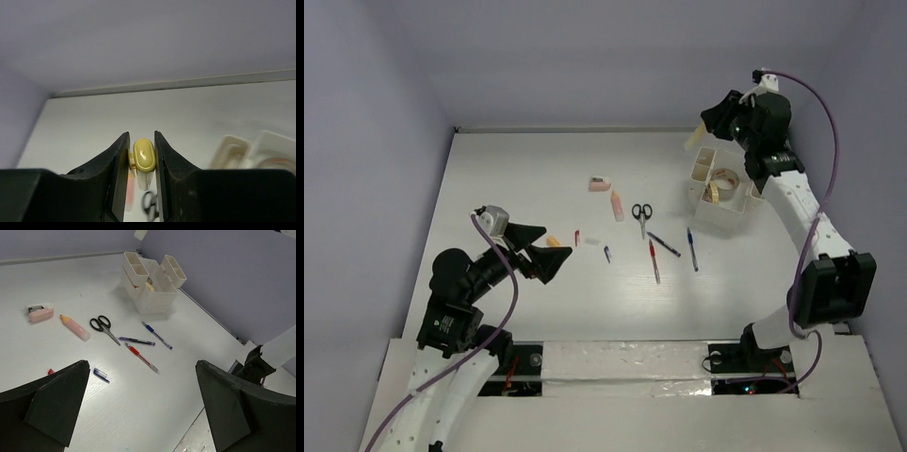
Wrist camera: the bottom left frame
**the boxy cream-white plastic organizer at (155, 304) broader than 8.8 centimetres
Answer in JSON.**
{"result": true}

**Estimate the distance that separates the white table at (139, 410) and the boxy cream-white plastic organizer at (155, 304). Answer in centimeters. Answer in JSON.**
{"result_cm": 35.2}

